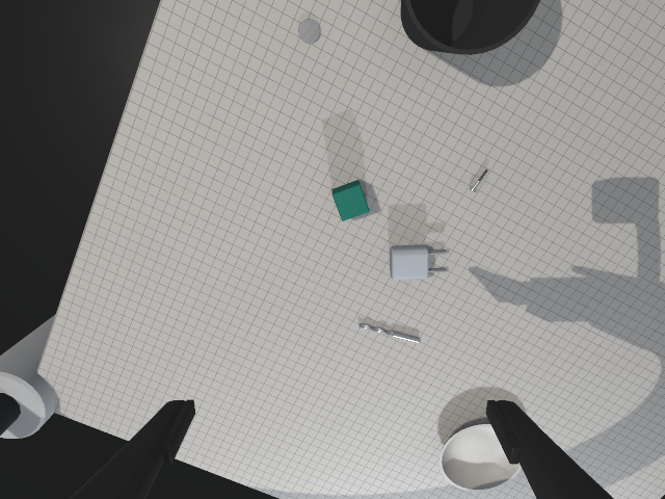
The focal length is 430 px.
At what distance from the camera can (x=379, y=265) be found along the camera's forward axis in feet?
1.430

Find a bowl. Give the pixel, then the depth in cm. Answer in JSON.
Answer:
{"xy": [476, 460], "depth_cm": 51.0}

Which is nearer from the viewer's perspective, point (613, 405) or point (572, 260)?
point (572, 260)

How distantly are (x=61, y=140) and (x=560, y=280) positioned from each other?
54.75 inches

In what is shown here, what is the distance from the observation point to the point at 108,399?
48.9 centimetres

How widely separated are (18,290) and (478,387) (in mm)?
1554

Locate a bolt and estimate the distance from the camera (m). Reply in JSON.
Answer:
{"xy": [478, 181], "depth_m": 0.404}

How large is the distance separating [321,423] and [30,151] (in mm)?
1300

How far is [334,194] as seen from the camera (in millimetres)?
385

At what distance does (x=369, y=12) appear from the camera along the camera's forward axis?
36.3 centimetres

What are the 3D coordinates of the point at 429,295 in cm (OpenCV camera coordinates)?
(10.1, 4.8, 44.6)

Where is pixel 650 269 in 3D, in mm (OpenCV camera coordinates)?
(325, 21, 436)

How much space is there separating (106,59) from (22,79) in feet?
0.841

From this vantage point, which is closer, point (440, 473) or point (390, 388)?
point (390, 388)

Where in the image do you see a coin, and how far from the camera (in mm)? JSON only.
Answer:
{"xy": [309, 30], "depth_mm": 365}

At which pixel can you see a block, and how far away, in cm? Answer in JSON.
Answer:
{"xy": [350, 200], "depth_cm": 38.7}

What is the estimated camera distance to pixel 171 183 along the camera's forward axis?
1.344 feet

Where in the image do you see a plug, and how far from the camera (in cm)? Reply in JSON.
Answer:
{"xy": [411, 262], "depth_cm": 41.2}

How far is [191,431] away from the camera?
0.504 meters

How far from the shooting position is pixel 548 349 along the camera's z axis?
1.531ft

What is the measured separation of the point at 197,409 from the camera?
0.493 metres

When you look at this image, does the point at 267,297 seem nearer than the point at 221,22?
No
